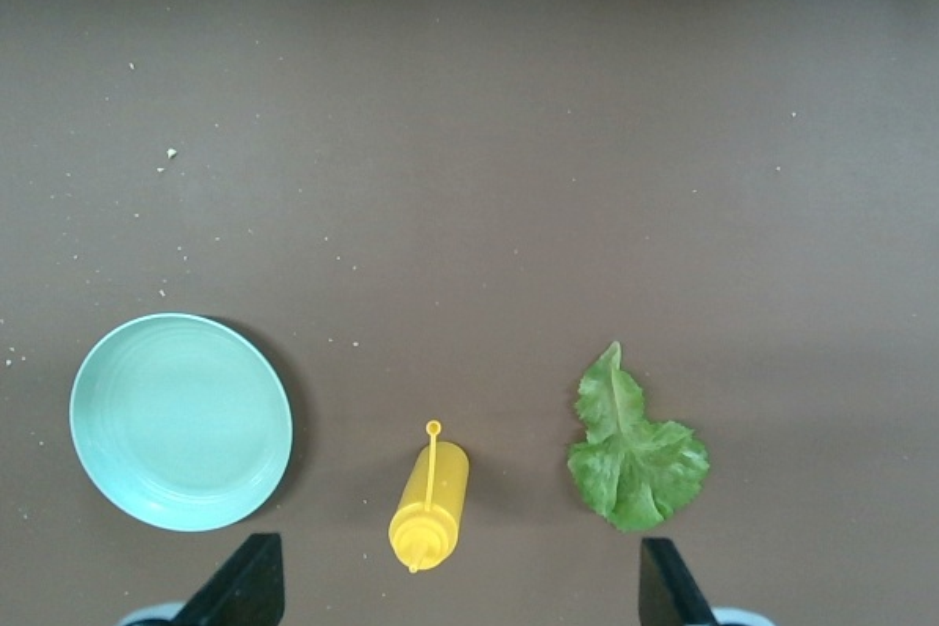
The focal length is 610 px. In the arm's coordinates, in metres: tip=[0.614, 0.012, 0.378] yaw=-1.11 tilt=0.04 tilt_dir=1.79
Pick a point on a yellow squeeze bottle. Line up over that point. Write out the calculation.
Yellow squeeze bottle: pixel (428, 516)
Going straight down, the gripper lands at: (506, 351)
Gap right in the image ≈ -0.050 m
Gap up in the image ≈ -0.091 m
Image right, in the arm's axes = (cos(yaw), sin(yaw)) = (cos(-1.11), sin(-1.11)) = (0.445, -0.896)
Image up, in the arm's axes = (-sin(yaw), cos(yaw)) = (0.896, 0.445)
Move = gap right * image right + gap up * image up = -0.050 * (0.445, -0.896) + (-0.091) * (0.896, 0.445) = (-0.104, 0.004) m
New position = tip + move = (0.614, 0.012) + (-0.104, 0.004) = (0.510, 0.016) m
Distance to move = sqrt((-0.104)^2 + 0.004^2) = 0.104 m
Lined up before moving (within 0.02 m)? 0.104 >= 0.02, so no
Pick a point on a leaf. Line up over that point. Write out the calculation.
Leaf: pixel (637, 467)
Going straight down, the gripper lands at: (506, 351)
Gap right in the image ≈ 0.116 m
Gap up in the image ≈ -0.106 m
Image right, in the arm's axes = (cos(yaw), sin(yaw)) = (cos(-1.11), sin(-1.11)) = (0.445, -0.896)
Image up, in the arm's axes = (-sin(yaw), cos(yaw)) = (0.896, 0.445)
Move = gap right * image right + gap up * image up = 0.116 * (0.445, -0.896) + (-0.106) * (0.896, 0.445) = (-0.043, -0.151) m
New position = tip + move = (0.614, 0.012) + (-0.043, -0.151) = (0.571, -0.139) m
Distance to move = sqrt((-0.043)^2 + (-0.151)^2) = 0.157 m
Lined up before moving (within 0.02 m)? 0.157 >= 0.02, so no
